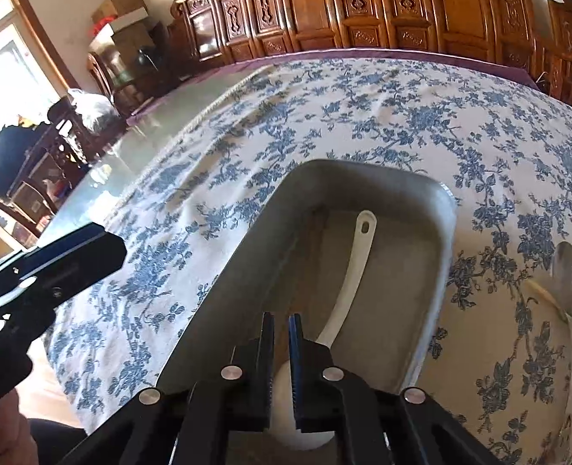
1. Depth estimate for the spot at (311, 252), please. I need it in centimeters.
The spot at (311, 252) has a depth from the camera of 20.9cm.
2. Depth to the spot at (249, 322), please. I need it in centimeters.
Along the camera's viewing axis, the spot at (249, 322) is 18.2cm out.
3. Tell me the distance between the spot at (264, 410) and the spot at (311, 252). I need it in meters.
The real-world distance between the spot at (264, 410) and the spot at (311, 252) is approximately 0.154m.
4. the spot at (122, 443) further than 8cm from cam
no
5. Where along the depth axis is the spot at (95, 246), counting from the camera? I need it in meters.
The spot at (95, 246) sits 0.091m from the camera.
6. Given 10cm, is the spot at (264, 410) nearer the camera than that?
yes
